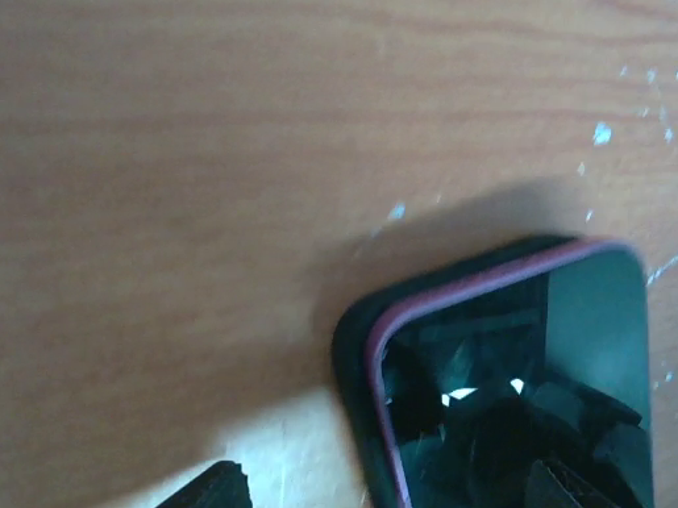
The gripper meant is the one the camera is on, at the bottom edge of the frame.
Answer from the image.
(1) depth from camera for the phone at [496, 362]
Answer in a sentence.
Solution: From where the picture was taken, the phone at [496, 362] is about 4.5 inches away.
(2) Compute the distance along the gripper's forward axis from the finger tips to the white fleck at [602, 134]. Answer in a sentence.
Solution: In the pointing direction, the distance still to close between the jaws and the white fleck at [602, 134] is 3.0 inches.
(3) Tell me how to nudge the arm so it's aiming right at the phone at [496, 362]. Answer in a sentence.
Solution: Along its own axes, the gripper should go toward the phone at [496, 362] by 0.9 inches right and 0.5 inches up.
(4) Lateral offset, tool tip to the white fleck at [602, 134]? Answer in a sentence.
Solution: Lining my fingers up with the white fleck at [602, 134] takes a sideways move of 2.3 inches right.
